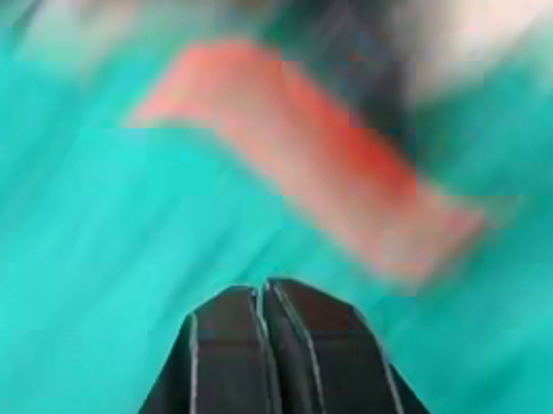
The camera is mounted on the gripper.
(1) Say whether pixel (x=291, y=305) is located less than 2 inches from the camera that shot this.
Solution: nope
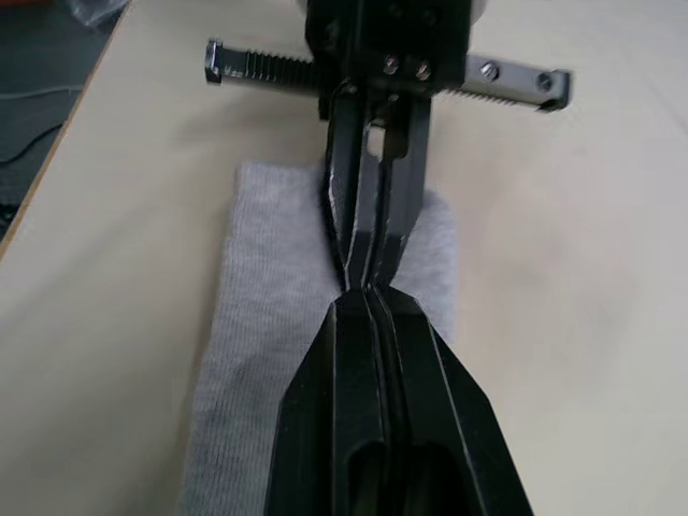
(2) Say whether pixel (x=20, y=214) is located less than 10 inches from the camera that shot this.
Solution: yep
